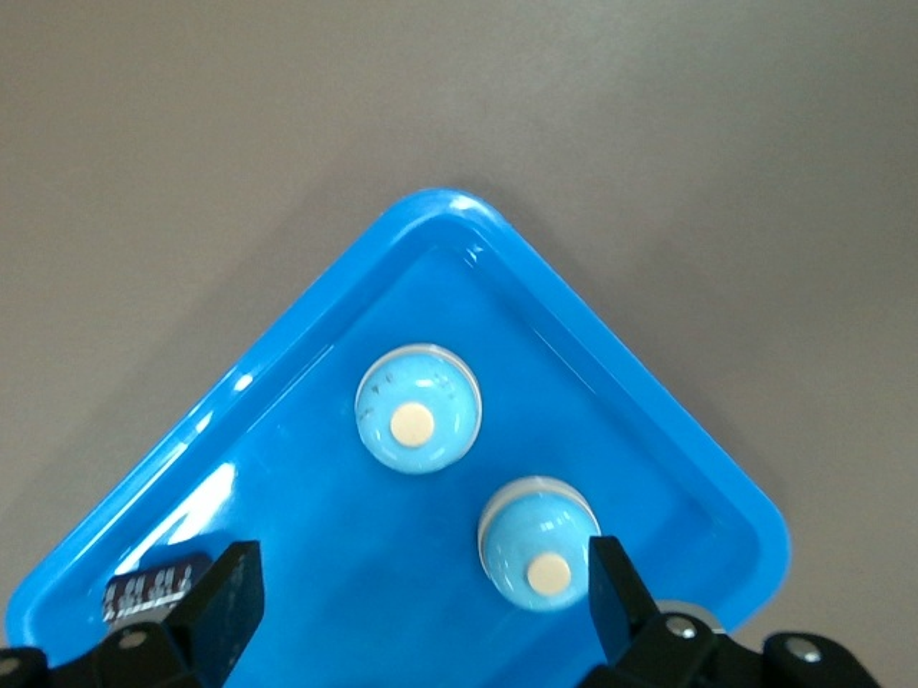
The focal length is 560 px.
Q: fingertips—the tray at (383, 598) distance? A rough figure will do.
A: 7 inches
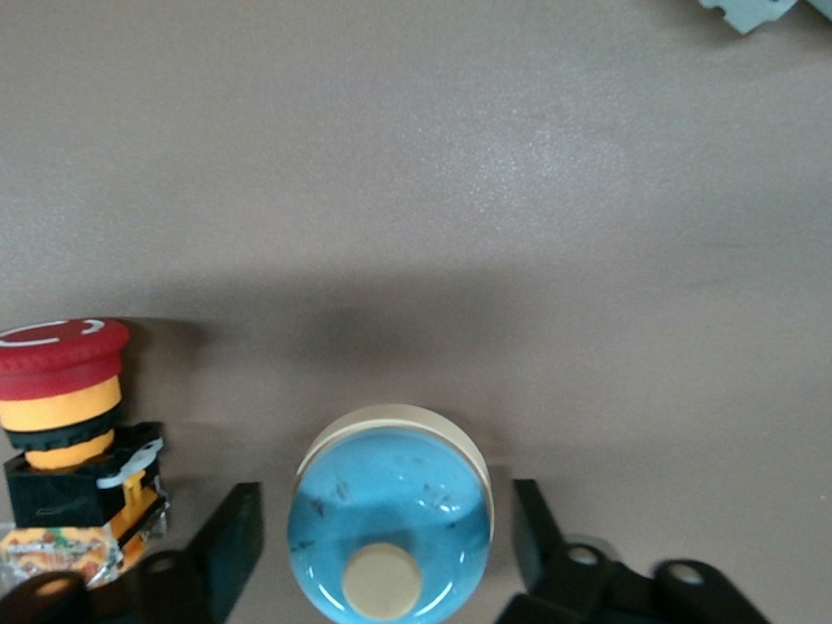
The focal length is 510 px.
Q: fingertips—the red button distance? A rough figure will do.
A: 4 inches
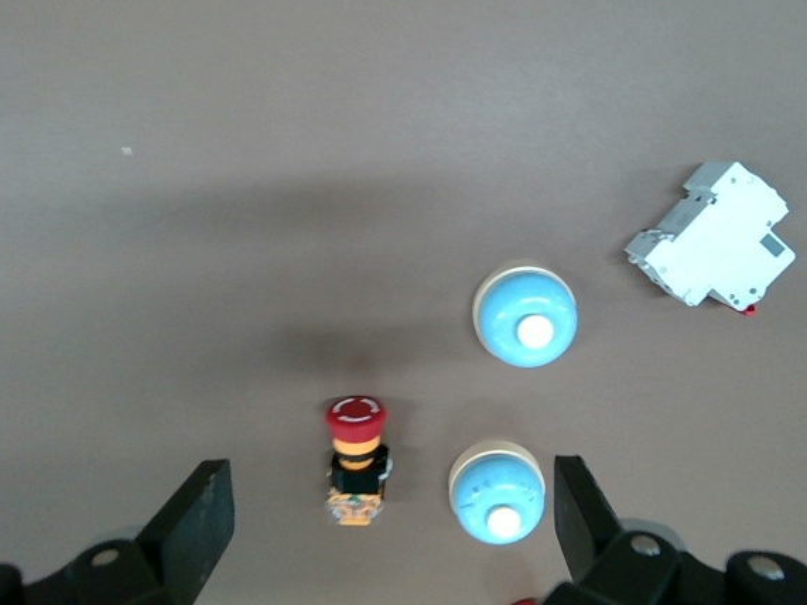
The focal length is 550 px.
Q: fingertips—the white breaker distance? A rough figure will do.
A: 9 inches
